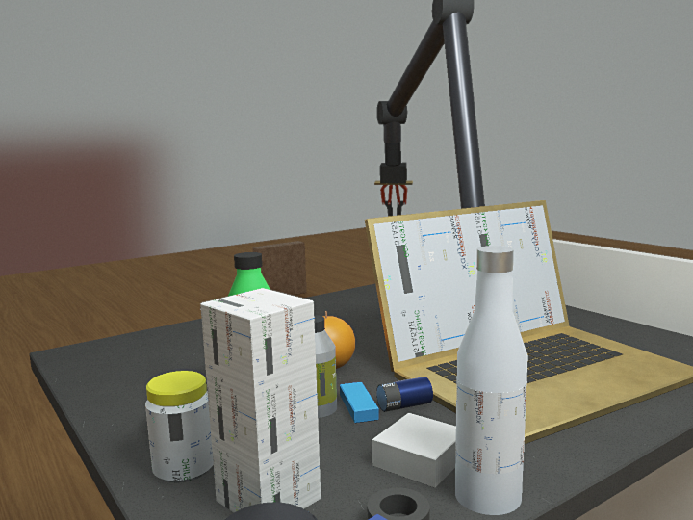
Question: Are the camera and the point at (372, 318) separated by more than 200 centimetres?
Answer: nope

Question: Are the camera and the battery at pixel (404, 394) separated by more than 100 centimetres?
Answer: nope

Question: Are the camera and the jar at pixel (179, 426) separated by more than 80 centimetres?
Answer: nope

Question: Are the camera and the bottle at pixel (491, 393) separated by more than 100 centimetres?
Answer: nope

